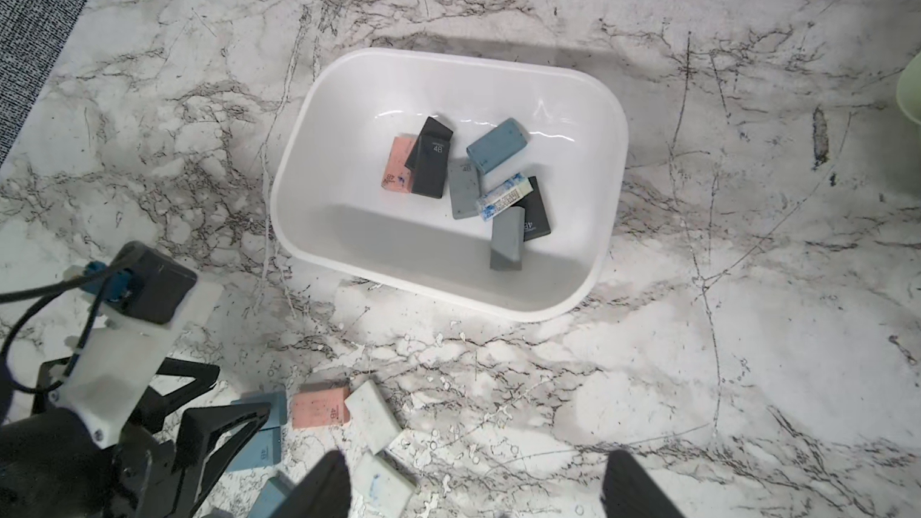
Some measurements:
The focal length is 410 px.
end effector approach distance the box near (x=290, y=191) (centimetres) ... 24.0
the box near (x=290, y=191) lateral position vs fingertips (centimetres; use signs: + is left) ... 15.0
